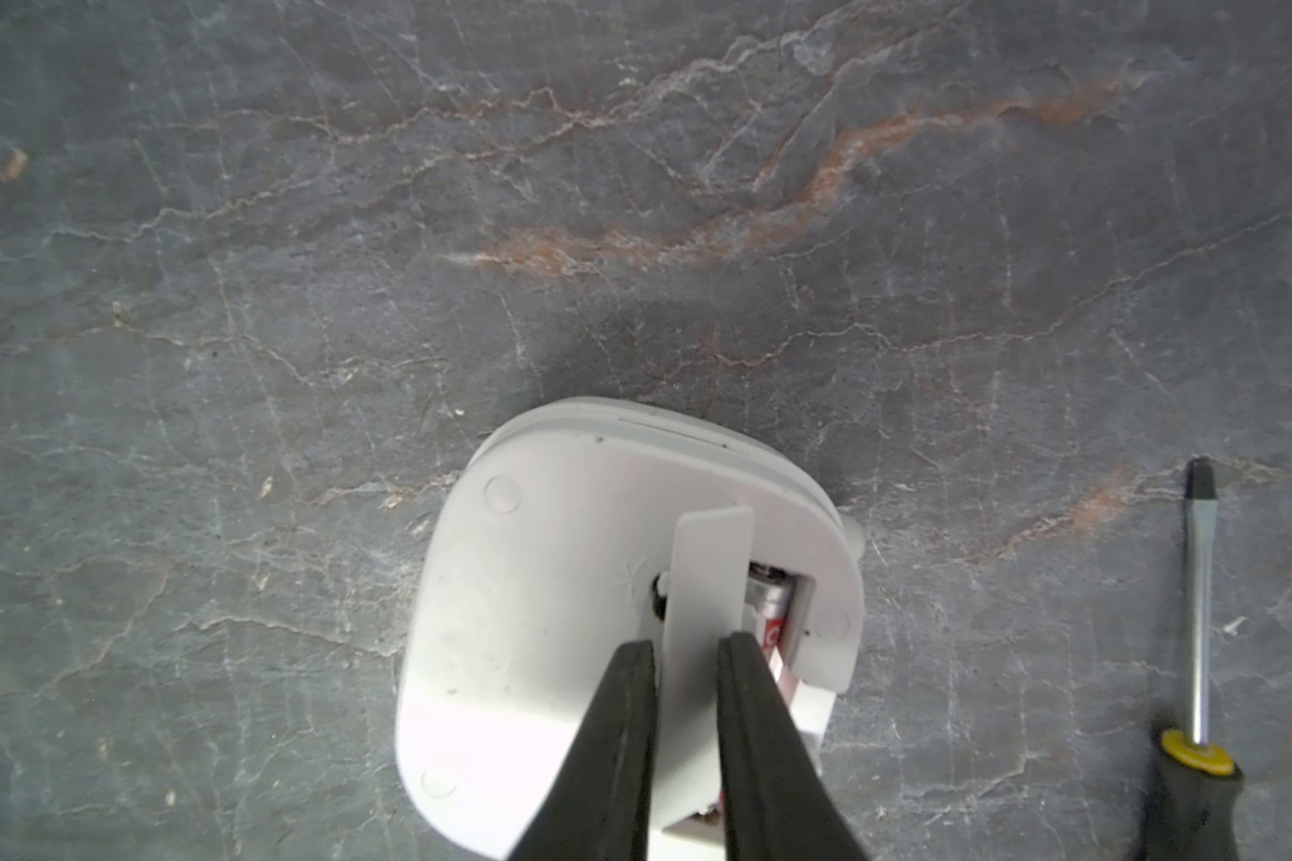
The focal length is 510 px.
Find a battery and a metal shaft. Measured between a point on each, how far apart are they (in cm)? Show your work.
Battery: at (766, 607), depth ≈ 9.8 cm
Metal shaft: at (1199, 508), depth ≈ 14.0 cm
Difference in the image plane ≈ 12.5 cm
Depth difference = 14.0 − 9.8 = 4.2 cm
Distance = √(difference in the image plane² + depth difference²) = √(12.5² + 4.2²) = 13.2 cm
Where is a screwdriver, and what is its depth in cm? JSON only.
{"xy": [1189, 820], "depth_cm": 13.9}
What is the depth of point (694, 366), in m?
0.134
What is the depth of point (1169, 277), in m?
0.136
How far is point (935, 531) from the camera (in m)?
0.142
